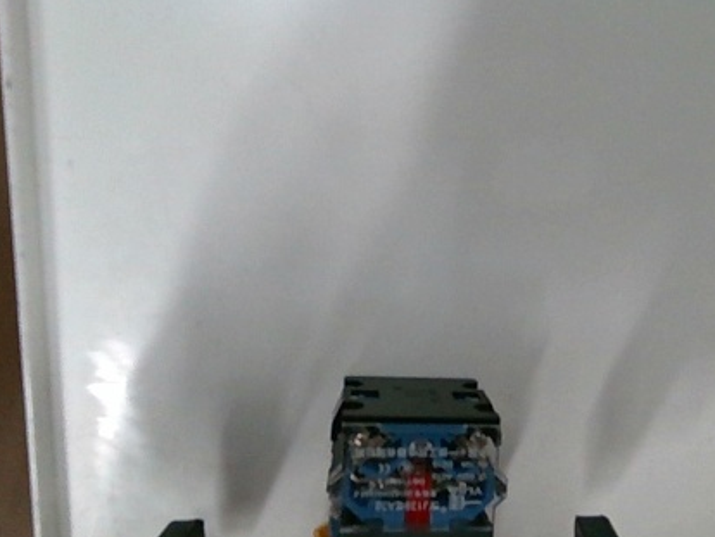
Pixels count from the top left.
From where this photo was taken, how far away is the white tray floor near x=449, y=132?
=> ~18.2 cm.
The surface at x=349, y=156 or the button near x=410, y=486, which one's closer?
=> The button near x=410, y=486.
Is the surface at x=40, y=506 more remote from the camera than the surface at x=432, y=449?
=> Yes.
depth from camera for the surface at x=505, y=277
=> ~18.7 cm.
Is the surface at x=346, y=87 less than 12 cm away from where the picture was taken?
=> No.
